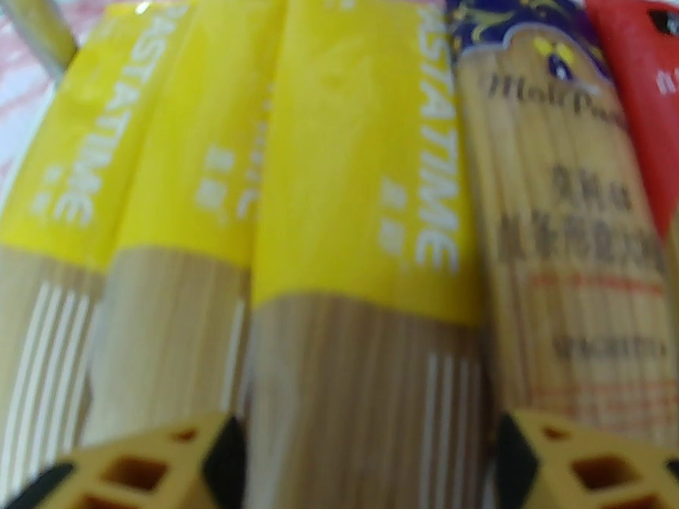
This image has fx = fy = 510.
Q1. Imagine showing someone this image flipped left-to-right; which object would they see farther right, the yellow pack at pixel 362,218 or the red packs at pixel 674,127?
A1. the yellow pack

Q2. In a left-right flipped copy of this picture, which side would the red packs at pixel 674,127 be on relative to the yellow pack at pixel 362,218, left or right?
A2. left

Q3. Printing this photo line by line beginning at the top, would the yellow pack at pixel 362,218 start printing later than the red packs at pixel 674,127?
A3. yes

